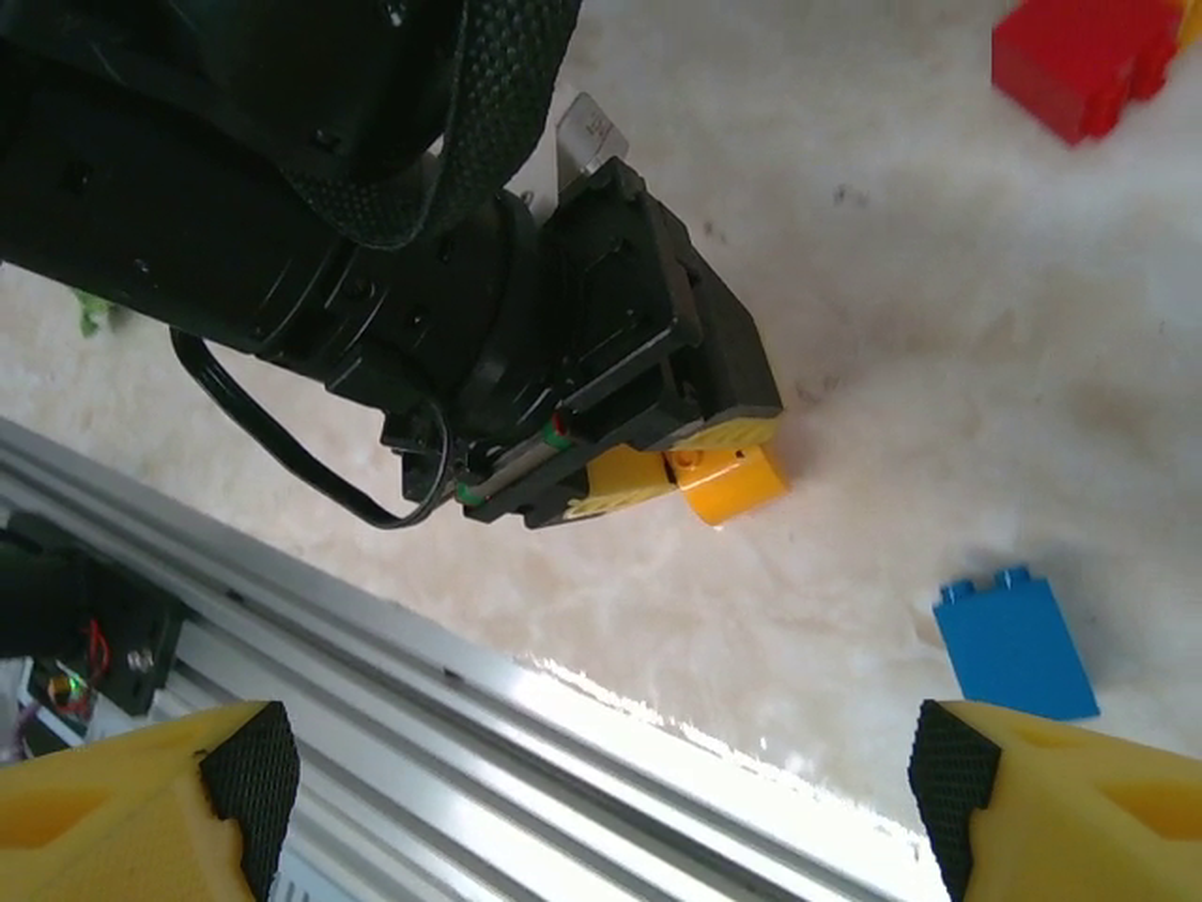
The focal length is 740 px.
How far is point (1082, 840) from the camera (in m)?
0.062
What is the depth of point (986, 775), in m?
0.077
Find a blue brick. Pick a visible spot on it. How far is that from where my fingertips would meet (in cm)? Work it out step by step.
Where the fingertips would meet: at (606, 738), depth ≈ 9.3 cm
Blue brick: at (1015, 643), depth ≈ 20.5 cm
Ahead = object depth - fingertip depth = 20.5 - 9.3 = 11.2 cm
Right of the fingertips ≈ 11.5 cm
Down from the fingertips ≈ 1.6 cm
Straight-line distance = √(ahead² + right² + down²) = √(11.2² + 11.5² + 1.6²) = 16.1 cm
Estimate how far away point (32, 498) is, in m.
0.520
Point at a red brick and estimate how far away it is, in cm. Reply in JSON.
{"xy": [1090, 66], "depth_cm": 21.6}
